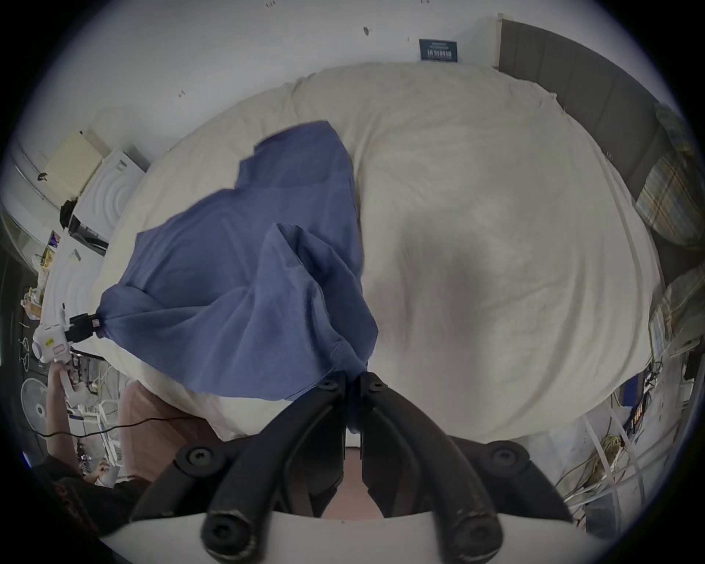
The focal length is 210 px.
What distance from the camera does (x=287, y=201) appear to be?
0.268 m

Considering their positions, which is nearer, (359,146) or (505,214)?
(505,214)

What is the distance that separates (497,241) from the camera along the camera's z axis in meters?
0.203

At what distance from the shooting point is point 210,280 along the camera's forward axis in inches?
10.21

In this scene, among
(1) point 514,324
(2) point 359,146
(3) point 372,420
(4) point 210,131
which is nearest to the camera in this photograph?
(3) point 372,420

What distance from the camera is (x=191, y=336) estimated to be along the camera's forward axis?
0.219 m

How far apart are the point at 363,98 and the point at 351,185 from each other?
0.331 m

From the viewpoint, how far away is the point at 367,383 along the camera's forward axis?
0.301ft

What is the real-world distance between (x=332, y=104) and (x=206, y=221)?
389 mm

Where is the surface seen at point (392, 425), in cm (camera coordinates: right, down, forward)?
(1.4, 5.1, 6.2)

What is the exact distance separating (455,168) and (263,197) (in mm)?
288

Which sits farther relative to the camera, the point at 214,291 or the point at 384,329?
the point at 214,291

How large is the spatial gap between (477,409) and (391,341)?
114 millimetres

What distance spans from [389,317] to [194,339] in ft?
0.812

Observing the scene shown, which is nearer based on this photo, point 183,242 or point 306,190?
point 306,190

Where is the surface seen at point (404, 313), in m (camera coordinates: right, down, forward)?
(0.052, 0.031, 0.202)

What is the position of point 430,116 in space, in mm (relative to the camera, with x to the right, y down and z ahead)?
(148, -313, 294)

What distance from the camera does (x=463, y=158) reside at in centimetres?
24.9

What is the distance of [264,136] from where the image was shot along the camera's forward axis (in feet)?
1.271

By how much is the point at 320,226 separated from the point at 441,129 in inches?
10.90

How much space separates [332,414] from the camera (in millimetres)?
74

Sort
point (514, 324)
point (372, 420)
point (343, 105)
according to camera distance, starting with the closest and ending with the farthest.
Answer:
1. point (372, 420)
2. point (514, 324)
3. point (343, 105)

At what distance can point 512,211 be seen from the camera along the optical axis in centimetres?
20.8
